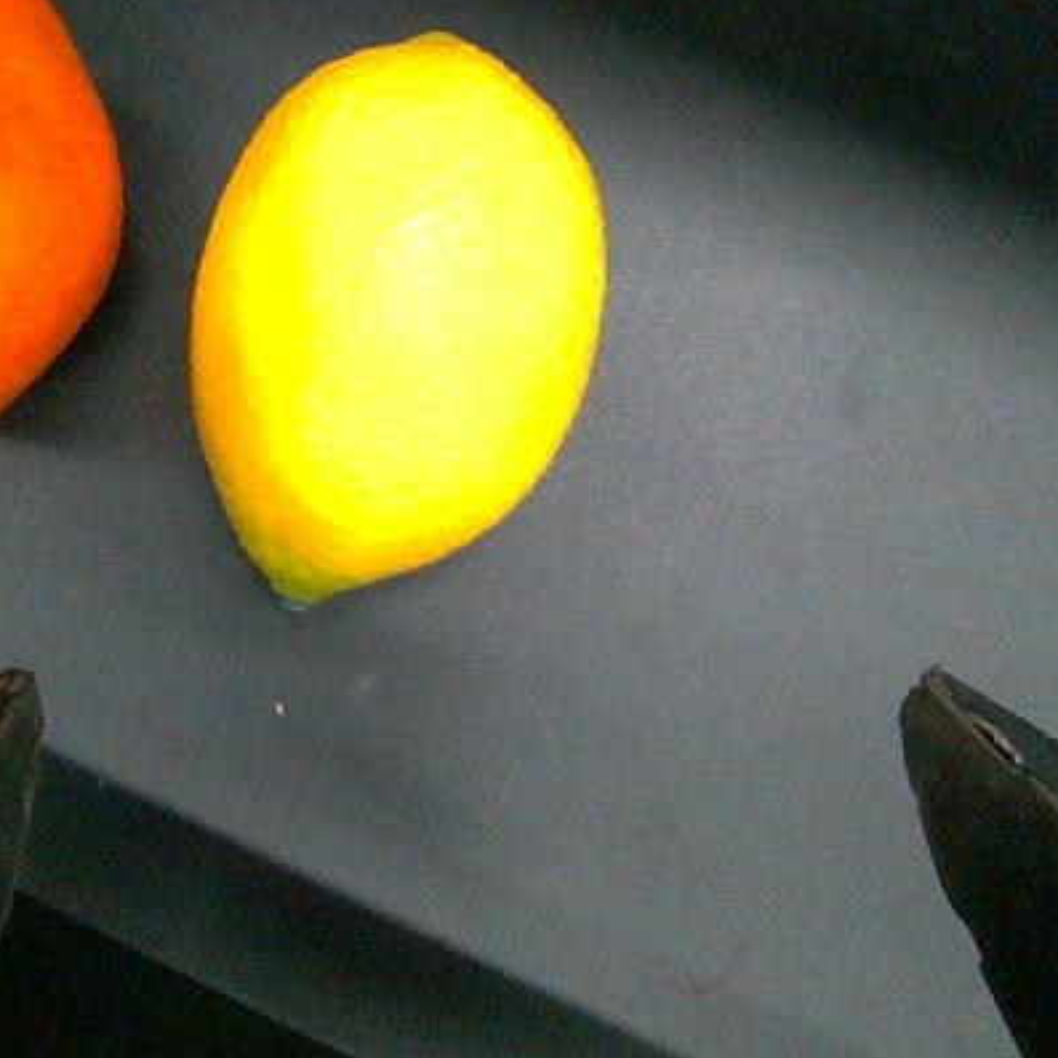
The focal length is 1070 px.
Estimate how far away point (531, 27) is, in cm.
20.5
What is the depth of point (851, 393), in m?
0.203
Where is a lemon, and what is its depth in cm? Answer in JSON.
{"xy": [395, 302], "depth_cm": 14.0}
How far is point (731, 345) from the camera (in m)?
0.205
